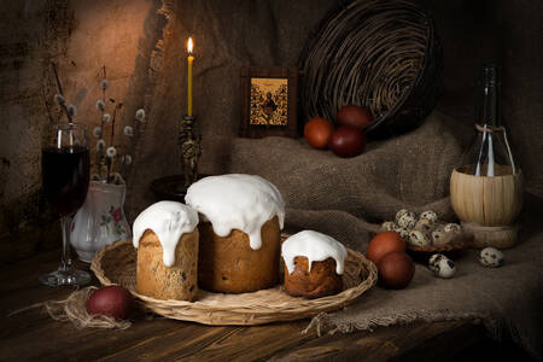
How long is the wicker tray in actual size, in m? Answer in a sentence.
I'd put the wicker tray at 0.32m.
Would you say the glass bottle at x=489, y=174 is wider than 0.2m? (Y/N)
N
what length is the wine glass
(in m) Tell me briefly.
Estimated 0.20m.
